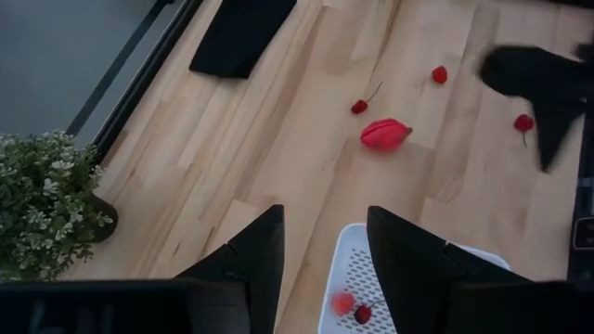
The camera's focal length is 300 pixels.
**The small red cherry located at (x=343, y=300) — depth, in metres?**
0.400

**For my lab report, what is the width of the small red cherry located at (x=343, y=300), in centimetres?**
3.1

